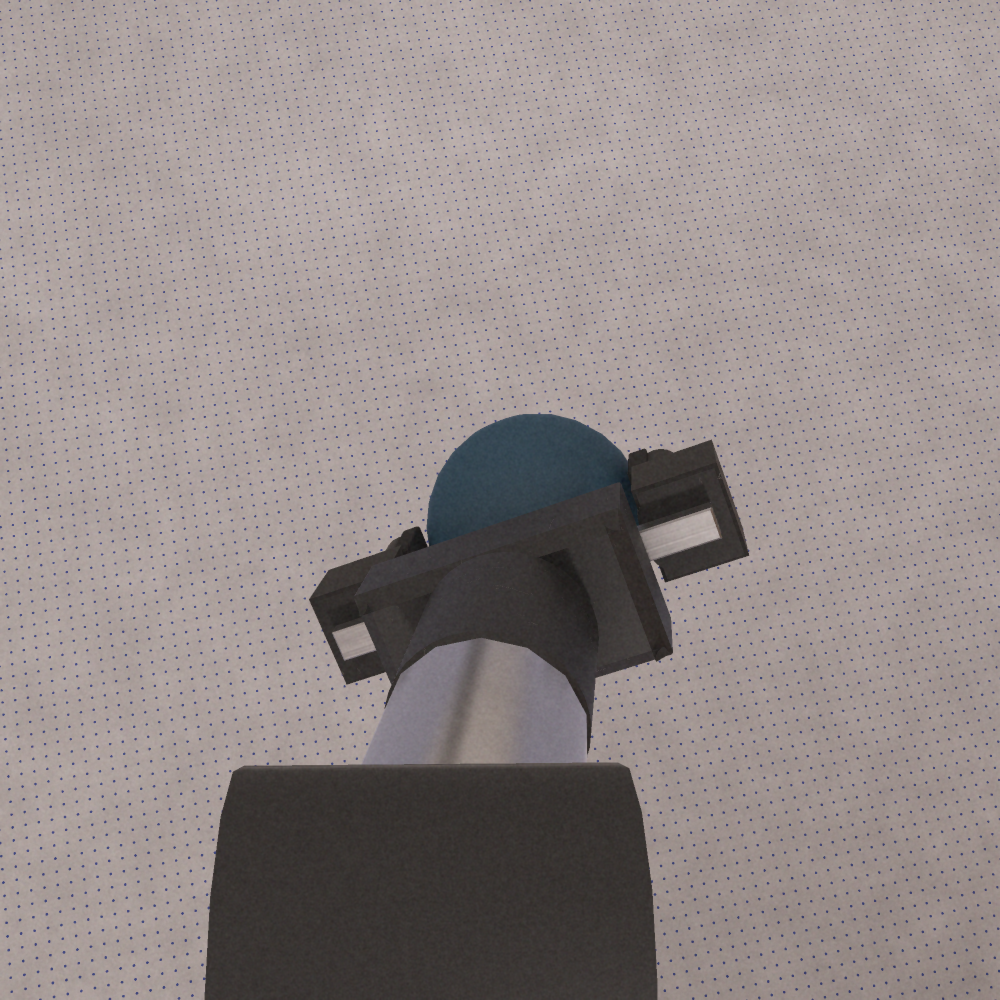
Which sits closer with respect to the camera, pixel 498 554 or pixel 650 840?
pixel 498 554

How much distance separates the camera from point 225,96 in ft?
5.09

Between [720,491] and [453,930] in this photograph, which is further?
[720,491]

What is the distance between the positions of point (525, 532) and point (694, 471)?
5.0cm

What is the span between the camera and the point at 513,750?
220 millimetres

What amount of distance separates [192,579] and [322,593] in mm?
1017

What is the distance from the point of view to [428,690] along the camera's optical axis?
24.0 centimetres

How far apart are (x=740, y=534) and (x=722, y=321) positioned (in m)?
1.17

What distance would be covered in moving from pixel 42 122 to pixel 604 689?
3.008 feet

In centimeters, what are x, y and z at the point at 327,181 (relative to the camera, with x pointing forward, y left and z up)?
(151.9, 19.9, 36.8)

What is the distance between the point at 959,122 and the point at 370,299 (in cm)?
75.1

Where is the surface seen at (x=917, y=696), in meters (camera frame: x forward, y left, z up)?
(1.339, -0.425, -0.200)

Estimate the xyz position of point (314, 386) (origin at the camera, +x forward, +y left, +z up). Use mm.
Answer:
(1426, 201, 123)

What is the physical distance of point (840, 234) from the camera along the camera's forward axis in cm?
153.1

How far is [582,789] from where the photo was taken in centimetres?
19.1

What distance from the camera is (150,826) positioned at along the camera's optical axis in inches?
49.35

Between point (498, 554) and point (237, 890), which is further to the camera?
point (498, 554)

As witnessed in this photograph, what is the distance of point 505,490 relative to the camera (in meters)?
0.37

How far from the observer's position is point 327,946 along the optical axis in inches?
6.79

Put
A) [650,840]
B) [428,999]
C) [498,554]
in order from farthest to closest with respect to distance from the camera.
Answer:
1. [650,840]
2. [498,554]
3. [428,999]

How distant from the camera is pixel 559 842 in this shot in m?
0.18

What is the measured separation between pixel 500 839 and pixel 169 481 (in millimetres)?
1247

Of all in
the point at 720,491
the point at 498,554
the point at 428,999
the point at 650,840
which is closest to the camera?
the point at 428,999
